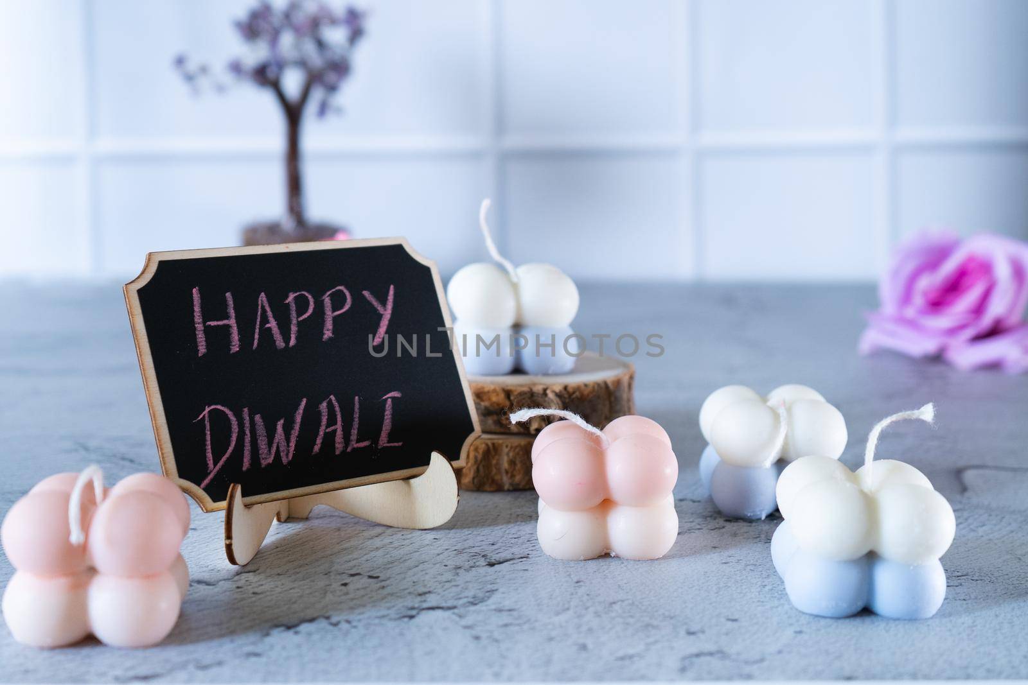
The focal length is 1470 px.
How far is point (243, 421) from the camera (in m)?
0.427
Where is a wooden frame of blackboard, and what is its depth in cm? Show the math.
Pixel: (154, 388)
Opposite edges: (136, 351), (469, 395)
Size in pixels = sqrt((469 - 136)^2 + (395 - 351)^2) = 336 px
True size ≈ 9.5 cm
Depth = focal length * true size / size in pixels = 1470 * 9.5 / 336 = 41.6 cm
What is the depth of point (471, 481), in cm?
49.8
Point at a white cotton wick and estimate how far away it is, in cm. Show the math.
Pixel: (561, 414)
Opposite edges: (514, 412), (610, 438)
Size in pixels = sqrt((610 - 514)^2 + (438 - 412)^2) = 99 px
True size ≈ 2.9 cm
Depth = focal length * true size / size in pixels = 1470 * 2.9 / 99 = 43.1 cm
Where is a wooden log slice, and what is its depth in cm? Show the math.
Pixel: (553, 392)
Opposite edges: (459, 474), (629, 364)
Size in pixels = sqrt((629 - 459)^2 + (474 - 364)^2) = 202 px
True size ≈ 6.8 cm
Depth = focal length * true size / size in pixels = 1470 * 6.8 / 202 = 49.5 cm
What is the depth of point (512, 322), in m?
0.496
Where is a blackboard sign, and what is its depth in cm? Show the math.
Pixel: (297, 368)
Opposite edges: (140, 355), (467, 383)
Size in pixels = sqrt((467 - 140)^2 + (383 - 355)^2) = 328 px
True size ≈ 9.8 cm
Depth = focal length * true size / size in pixels = 1470 * 9.8 / 328 = 43.9 cm
